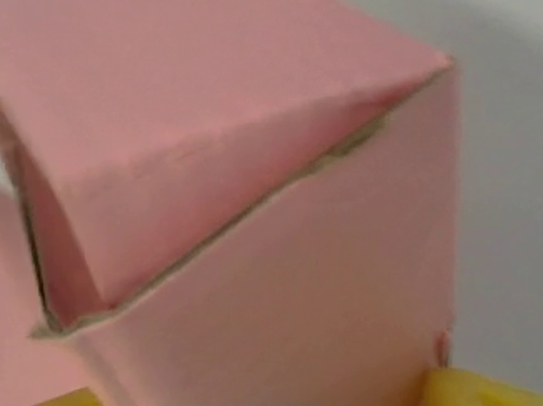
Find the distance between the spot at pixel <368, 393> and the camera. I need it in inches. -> 3.4 inches
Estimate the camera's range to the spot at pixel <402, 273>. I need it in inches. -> 3.1 inches
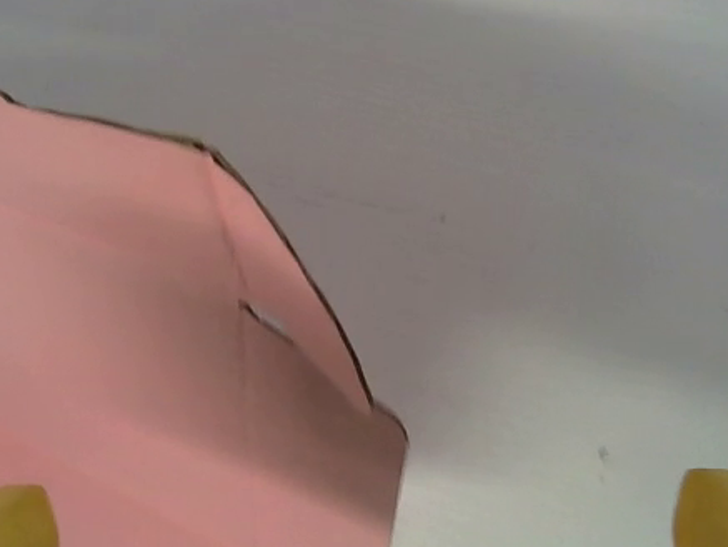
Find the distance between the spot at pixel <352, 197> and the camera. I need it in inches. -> 9.6 inches
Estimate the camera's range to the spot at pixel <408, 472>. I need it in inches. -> 8.5 inches
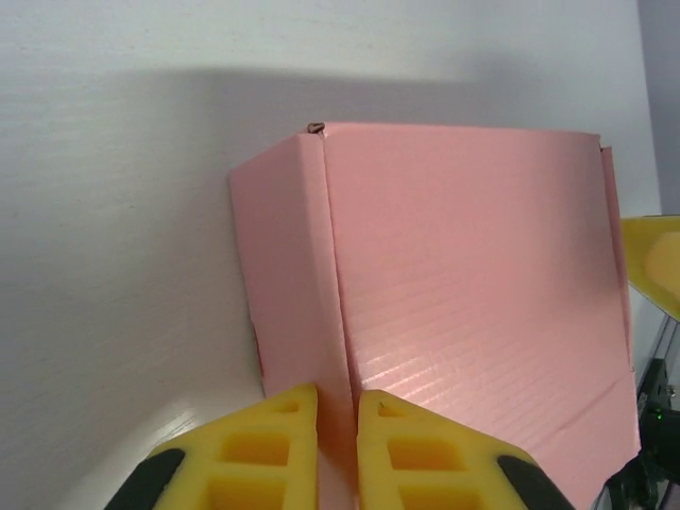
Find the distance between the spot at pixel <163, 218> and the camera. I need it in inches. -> 3.9 inches
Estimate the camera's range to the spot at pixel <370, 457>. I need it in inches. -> 2.5 inches
